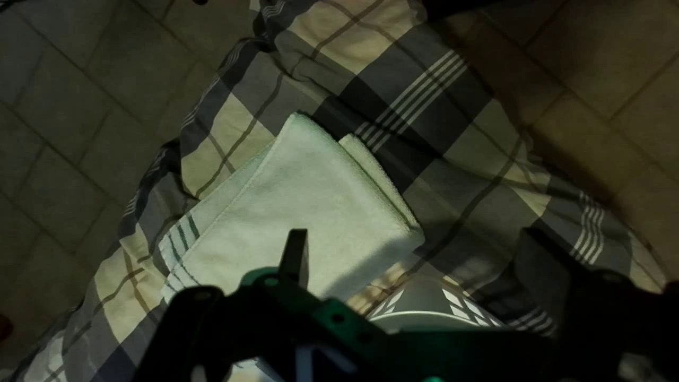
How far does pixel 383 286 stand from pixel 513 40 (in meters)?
0.924

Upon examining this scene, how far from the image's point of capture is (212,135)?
23.98 inches

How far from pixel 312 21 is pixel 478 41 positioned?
742 mm

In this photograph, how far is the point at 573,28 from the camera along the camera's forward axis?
1079mm

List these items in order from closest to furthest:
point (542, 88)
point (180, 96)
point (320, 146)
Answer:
point (320, 146) → point (542, 88) → point (180, 96)

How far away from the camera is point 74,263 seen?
5.212ft

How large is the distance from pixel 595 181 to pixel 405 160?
3.046ft

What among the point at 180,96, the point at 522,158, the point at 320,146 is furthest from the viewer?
the point at 180,96

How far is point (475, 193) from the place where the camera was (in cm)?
51.0

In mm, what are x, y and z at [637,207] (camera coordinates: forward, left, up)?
(1151, -872, -40)

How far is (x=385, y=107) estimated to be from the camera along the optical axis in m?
0.533

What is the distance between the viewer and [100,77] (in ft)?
4.545

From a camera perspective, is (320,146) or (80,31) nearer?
(320,146)

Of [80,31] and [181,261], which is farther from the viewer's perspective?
[80,31]

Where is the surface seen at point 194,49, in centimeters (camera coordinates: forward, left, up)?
(129.2, 48.9, 48.0)

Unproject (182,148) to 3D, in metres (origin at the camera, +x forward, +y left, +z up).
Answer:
(0.650, 0.266, 0.077)

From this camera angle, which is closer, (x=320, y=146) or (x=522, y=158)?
(x=320, y=146)

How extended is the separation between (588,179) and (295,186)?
102.4cm

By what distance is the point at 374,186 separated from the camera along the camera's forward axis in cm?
49.2

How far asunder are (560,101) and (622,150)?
22.9 cm

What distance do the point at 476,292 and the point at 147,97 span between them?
1.299 m

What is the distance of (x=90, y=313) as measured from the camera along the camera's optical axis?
68.4 centimetres

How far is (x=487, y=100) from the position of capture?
1.878 ft
